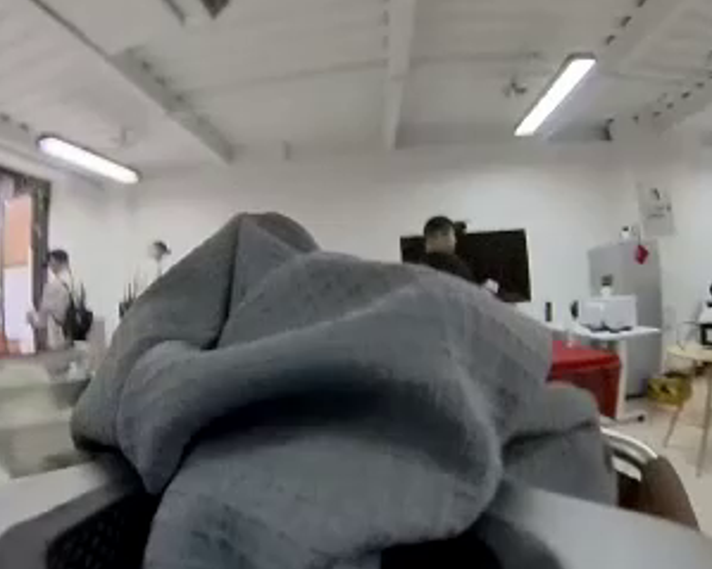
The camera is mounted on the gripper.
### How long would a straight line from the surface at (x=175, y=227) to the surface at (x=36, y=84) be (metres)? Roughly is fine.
2.2

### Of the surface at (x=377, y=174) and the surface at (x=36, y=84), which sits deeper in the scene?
surface at (x=377, y=174)

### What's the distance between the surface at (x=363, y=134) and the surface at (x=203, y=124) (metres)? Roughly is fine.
1.8

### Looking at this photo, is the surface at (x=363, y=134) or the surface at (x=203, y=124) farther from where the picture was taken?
surface at (x=363, y=134)

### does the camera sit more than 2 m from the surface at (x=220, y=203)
Yep.

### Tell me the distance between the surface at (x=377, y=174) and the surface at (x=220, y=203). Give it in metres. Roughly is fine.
1.8

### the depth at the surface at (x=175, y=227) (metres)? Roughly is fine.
3.8

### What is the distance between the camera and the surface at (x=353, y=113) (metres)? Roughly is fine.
3.4

